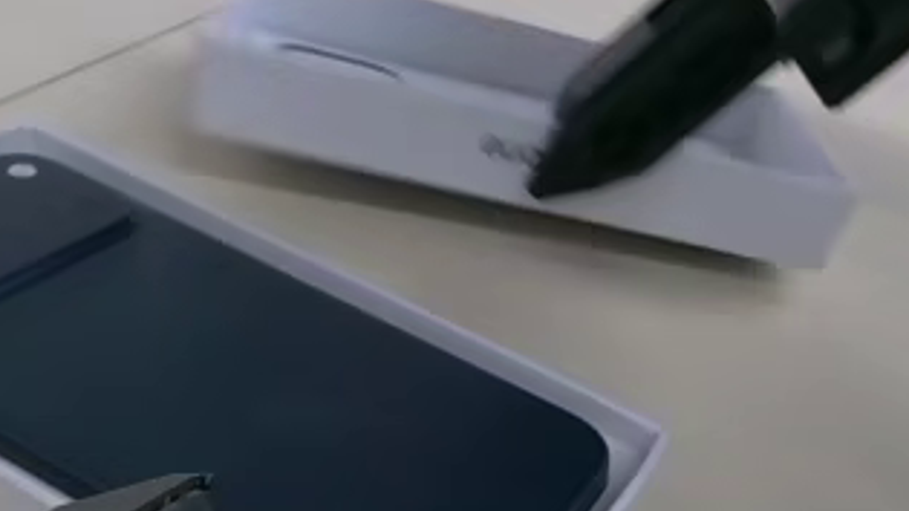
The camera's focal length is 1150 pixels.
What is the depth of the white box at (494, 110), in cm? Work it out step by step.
Physical span ≈ 17.7 cm
Opposite edges: (205, 38), (851, 200)
Span in pixels = √((851 - 205)² + (200 - 38)²) = 666 px
Depth = focal length × physical span / span in pixels = 1150 × 17.7 / 666 = 30.6 cm
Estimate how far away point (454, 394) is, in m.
0.23
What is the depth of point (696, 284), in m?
0.32
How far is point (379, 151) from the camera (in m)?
0.31
